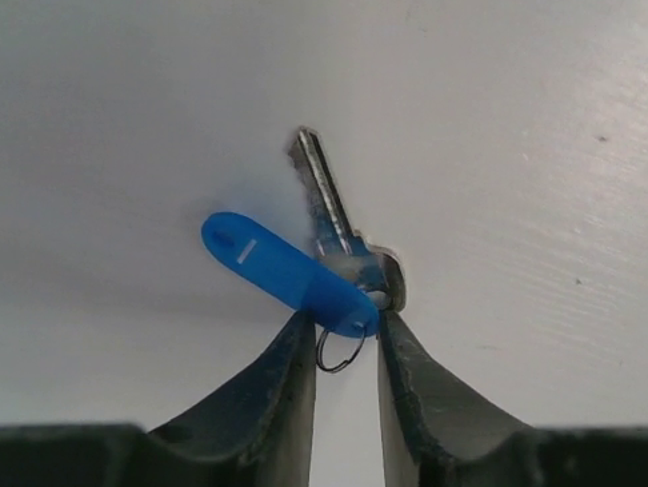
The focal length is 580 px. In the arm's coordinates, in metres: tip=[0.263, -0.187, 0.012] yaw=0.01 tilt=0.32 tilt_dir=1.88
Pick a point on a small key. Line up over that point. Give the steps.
Small key: pixel (363, 266)
Where the gripper would land: (345, 320)
Error right in the image ≈ 0.004 m
Error up in the image ≈ 0.017 m
Image right, in the arm's axes = (cos(yaw), sin(yaw)) = (cos(0.01), sin(0.01)) = (1.000, 0.010)
Image up, in the arm's axes = (-sin(yaw), cos(yaw)) = (-0.010, 1.000)
Move = error right × image right + error up × image up = 0.004 × (1.000, 0.010) + 0.017 × (-0.010, 1.000) = (0.004, 0.017) m
New position = tip + move = (0.263, -0.187) + (0.004, 0.017) = (0.267, -0.170) m
Distance to move = √(0.004² + 0.017²) = 0.017 m
Already lined up (within 0.02 m)? 0.017 < 0.02, so yes
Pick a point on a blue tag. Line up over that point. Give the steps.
Blue tag: pixel (244, 246)
Where the gripper would land: (345, 320)
Error right in the image ≈ -0.024 m
Error up in the image ≈ 0.023 m
Image right, in the arm's axes = (cos(yaw), sin(yaw)) = (cos(0.01), sin(0.01)) = (1.000, 0.010)
Image up, in the arm's axes = (-sin(yaw), cos(yaw)) = (-0.010, 1.000)
Move = error right × image right + error up × image up = -0.024 × (1.000, 0.010) + 0.023 × (-0.010, 1.000) = (-0.024, 0.023) m
New position = tip + move = (0.263, -0.187) + (-0.024, 0.023) = (0.239, -0.164) m
Distance to move = √((-0.024)² + 0.023²) = 0.033 m
Already lined up (within 0.02 m)? 0.033 ≥ 0.02, so no
